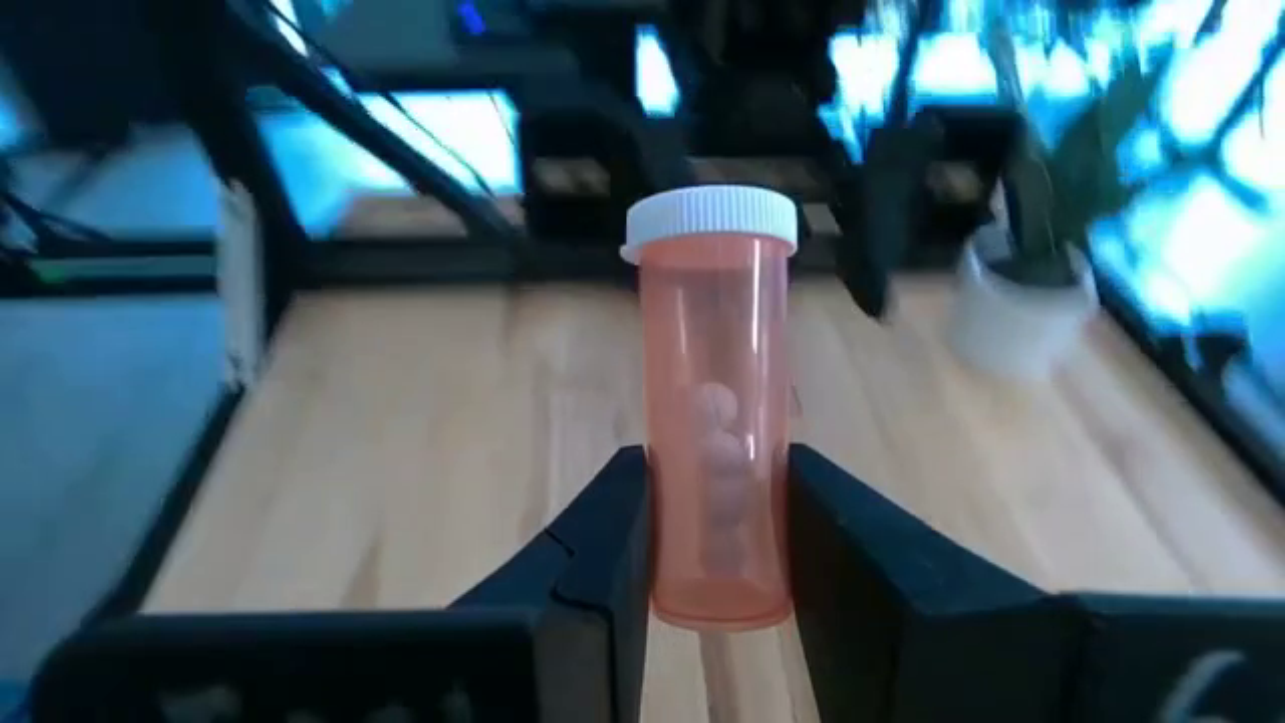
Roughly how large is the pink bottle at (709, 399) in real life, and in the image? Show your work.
Actual span ≈ 6.3 cm
Edge pixels: (709, 187), (709, 629)
Apparent span = 629 − 187 = 442 px
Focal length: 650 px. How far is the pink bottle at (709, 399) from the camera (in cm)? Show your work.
Distance = focal length × actual span / apparent span = 650 × 6.3 / 442 = 9.3 cm
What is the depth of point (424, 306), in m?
0.56
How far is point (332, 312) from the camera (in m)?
0.55
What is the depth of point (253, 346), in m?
0.50
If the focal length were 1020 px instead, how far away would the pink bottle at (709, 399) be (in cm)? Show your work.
Distance = focal length × actual span / apparent span = 1020 × 6.3 / 442 = 14.5 cm
